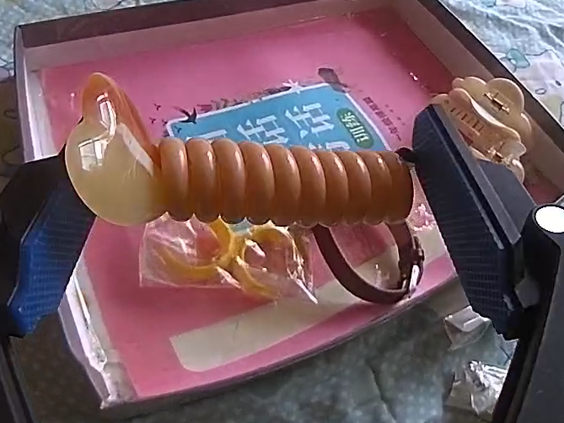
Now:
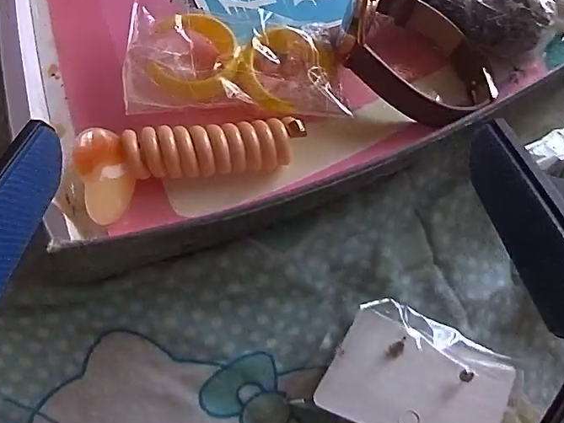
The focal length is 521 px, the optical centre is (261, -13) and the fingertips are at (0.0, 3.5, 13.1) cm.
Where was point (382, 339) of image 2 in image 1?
out of view
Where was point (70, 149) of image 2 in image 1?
[97, 317]
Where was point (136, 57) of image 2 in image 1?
[150, 240]
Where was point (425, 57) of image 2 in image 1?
[377, 244]
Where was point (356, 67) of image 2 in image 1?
[322, 250]
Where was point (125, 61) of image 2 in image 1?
[141, 242]
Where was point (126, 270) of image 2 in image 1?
[149, 411]
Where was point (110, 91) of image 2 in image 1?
[127, 266]
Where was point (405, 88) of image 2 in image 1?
[360, 279]
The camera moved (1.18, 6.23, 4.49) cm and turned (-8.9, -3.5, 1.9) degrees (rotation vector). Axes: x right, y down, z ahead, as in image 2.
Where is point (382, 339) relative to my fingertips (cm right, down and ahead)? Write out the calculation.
Same point in image 1: out of view, so can't triangulate
Estimated depth ≈ 13.9 cm
Right of the camera ≈ 4.0 cm
Down from the camera ≈ 11.6 cm
From the fingertips = (right, down, depth) - fingertips = (4.0, 11.6, 13.9) - (0.0, 3.5, 13.1) = (4.0, 8.1, 0.8) cm
If I closed now, would that point be between the fingertips? no
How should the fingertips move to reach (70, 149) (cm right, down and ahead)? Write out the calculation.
Same point in image 1: (97, 317)
Lens distortion: too large to triangulate
Estimated depth ≈ 17.6 cm
Right of the camera ≈ -7.1 cm
Down from the camera ≈ 6.0 cm
From the fingertips = (right, down, depth) - fingertips = (-7.1, 6.0, 17.6) - (0.0, 3.5, 13.1) = (-7.1, 2.5, 4.5) cm
If I closed now, would that point be between the fingertips? no
